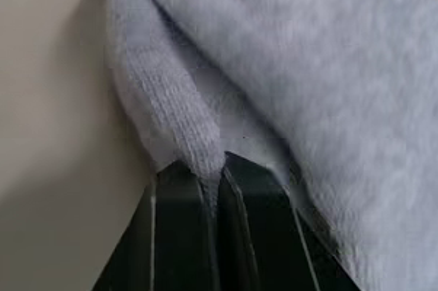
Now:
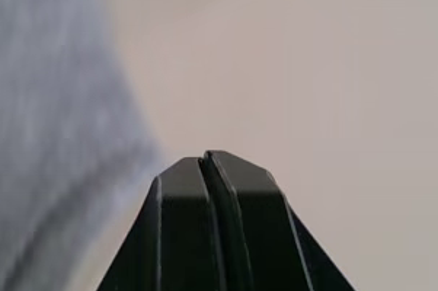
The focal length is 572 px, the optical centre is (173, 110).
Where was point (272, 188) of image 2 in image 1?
on the gripper
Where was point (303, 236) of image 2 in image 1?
on the gripper
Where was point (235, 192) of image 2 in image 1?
on the gripper
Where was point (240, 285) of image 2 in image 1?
on the gripper
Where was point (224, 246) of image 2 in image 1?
on the gripper
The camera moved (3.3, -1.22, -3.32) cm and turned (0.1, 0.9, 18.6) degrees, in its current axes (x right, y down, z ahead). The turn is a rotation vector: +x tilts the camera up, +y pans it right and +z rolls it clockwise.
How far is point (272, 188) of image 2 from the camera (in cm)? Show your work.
In image 1: it moves with the camera, so can't triangulate
Estimated depth ≈ 7.7 cm
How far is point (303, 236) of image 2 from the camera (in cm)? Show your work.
In image 1: it moves with the camera, so can't triangulate
Estimated depth ≈ 7.0 cm
